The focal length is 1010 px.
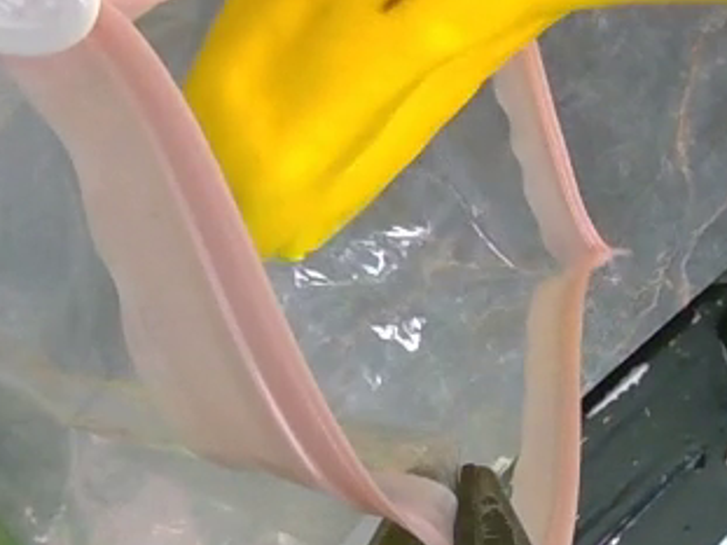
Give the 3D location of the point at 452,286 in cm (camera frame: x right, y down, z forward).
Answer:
(4.0, 0.7, 44.5)

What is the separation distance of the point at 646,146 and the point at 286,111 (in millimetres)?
403

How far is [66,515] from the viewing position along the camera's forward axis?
1.180ft

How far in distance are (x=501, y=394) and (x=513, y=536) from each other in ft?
1.152

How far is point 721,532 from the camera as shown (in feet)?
1.698

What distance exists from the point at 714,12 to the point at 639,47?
0.059 metres

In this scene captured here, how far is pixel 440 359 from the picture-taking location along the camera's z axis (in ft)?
1.447

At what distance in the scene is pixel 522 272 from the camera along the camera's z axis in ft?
1.516

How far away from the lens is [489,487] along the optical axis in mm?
128

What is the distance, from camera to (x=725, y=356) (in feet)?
1.714

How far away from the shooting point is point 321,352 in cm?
41.5

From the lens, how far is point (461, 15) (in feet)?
0.396

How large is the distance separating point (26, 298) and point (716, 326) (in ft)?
1.133

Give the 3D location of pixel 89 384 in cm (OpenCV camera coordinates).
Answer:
(-9.4, 3.9, 35.8)

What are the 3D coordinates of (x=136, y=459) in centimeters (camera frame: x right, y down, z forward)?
(-8.1, 6.8, 37.0)

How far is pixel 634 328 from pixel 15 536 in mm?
299

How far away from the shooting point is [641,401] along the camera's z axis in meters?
0.494
